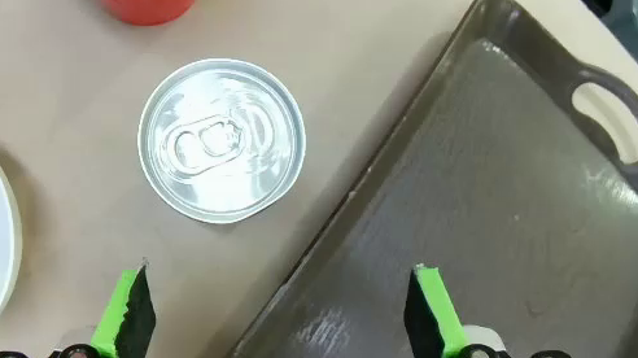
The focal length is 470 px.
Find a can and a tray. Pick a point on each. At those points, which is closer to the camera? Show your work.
Can: at (222, 140), depth ~ 13.7 cm
Tray: at (498, 187), depth ~ 26.5 cm
Depths: 13.7 < 26.5
Answer: can
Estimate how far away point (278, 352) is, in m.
0.236
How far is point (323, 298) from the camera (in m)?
0.243
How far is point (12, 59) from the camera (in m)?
0.246
